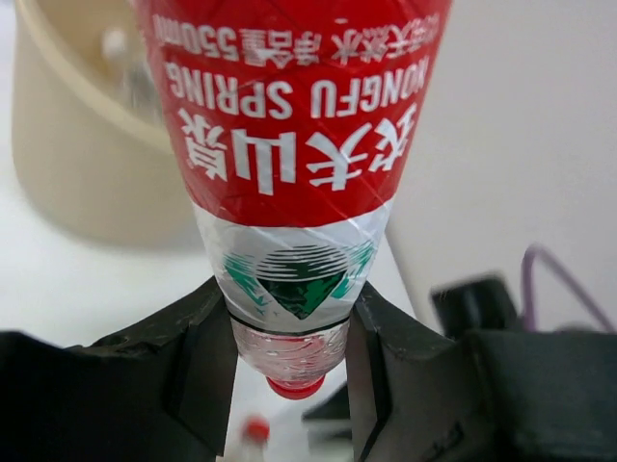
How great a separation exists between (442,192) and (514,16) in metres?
0.32

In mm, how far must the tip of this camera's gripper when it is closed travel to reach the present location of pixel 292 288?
65

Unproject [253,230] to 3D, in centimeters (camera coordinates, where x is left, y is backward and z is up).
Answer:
(1.1, -7.2, 0.1)

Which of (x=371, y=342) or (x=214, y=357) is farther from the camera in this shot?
(x=214, y=357)

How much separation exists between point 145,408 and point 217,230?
0.113 ft

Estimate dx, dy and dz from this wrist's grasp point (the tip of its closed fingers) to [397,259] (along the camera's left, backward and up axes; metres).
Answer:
(-0.196, -0.660, -0.036)

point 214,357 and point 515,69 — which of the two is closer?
point 214,357

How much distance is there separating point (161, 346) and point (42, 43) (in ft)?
0.81

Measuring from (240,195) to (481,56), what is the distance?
0.76m

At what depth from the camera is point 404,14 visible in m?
0.05

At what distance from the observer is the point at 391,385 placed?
6.1 cm

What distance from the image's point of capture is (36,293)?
1.233 ft

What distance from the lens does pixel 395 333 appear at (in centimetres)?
8.2

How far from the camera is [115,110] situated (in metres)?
0.24

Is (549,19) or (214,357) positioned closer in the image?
(214,357)

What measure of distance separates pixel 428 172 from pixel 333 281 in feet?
2.38

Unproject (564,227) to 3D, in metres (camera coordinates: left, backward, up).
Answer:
(-0.403, -0.590, 0.011)

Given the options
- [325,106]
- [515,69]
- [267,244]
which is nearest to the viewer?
[325,106]

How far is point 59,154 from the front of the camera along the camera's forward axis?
0.993 feet

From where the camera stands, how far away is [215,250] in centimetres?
8.5

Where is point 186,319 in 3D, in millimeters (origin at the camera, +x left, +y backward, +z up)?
(29, -91, -20)

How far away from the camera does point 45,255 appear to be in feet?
1.29

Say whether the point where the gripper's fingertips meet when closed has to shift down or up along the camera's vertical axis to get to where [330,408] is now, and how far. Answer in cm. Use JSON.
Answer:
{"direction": "down", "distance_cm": 15.0}

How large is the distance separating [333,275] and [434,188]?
0.72m

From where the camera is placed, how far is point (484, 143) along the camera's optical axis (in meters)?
0.68

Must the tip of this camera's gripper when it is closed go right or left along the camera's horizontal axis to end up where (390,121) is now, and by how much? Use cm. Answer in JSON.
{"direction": "right", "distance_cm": 1.9}

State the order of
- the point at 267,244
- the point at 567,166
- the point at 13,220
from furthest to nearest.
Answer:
1. the point at 567,166
2. the point at 13,220
3. the point at 267,244
